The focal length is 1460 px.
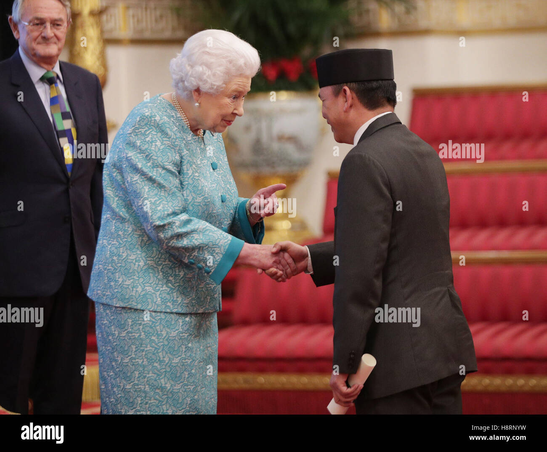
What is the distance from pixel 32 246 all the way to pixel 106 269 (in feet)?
4.96

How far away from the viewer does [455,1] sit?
12961 mm

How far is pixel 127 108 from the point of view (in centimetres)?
1314

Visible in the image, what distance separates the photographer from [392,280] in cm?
396

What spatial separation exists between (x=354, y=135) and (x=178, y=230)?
1.97 feet

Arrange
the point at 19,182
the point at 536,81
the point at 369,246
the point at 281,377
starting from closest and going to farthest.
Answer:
the point at 369,246 → the point at 19,182 → the point at 281,377 → the point at 536,81

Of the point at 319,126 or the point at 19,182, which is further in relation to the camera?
the point at 319,126

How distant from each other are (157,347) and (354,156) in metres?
0.83

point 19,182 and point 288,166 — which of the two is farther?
point 288,166

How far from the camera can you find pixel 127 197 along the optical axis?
13.8 feet

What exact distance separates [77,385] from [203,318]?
167 centimetres

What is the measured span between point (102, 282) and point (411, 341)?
934mm

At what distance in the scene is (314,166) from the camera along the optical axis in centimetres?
1370

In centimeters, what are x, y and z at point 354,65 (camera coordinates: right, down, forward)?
(23, -45, 412)

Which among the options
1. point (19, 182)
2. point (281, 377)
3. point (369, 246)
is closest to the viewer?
point (369, 246)

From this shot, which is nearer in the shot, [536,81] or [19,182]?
[19,182]

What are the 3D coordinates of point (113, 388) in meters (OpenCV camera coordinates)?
(-0.47, 0.48, 4.30)

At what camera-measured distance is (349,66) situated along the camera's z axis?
4137 millimetres

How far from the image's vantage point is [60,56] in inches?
496

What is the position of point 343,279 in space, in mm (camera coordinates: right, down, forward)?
(187, 142, 3891)

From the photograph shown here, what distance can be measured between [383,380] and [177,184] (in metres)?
0.82

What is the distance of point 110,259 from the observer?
167 inches

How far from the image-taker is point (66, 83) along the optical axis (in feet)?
19.8
